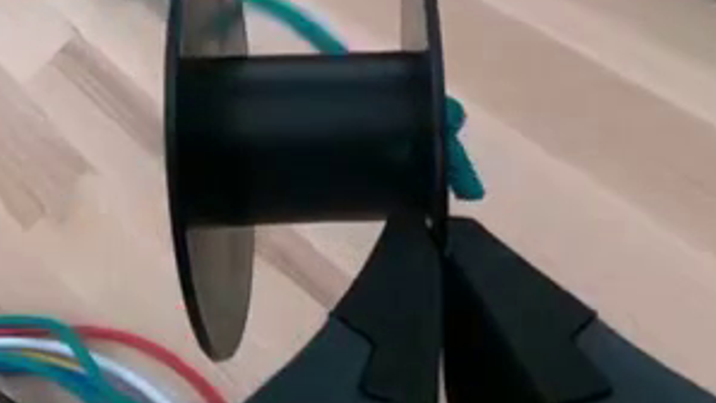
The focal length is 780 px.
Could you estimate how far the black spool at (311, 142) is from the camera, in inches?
4.5 inches.

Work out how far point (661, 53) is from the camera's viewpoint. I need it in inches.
12.1 inches.

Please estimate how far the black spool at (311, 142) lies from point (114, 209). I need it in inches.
10.7 inches.

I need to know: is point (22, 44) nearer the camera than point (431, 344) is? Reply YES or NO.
NO.

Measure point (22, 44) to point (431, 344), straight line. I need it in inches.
16.8 inches.

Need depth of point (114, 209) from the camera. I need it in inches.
14.3 inches.

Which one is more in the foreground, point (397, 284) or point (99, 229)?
Point (397, 284).

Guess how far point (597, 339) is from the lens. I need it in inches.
2.8 inches.

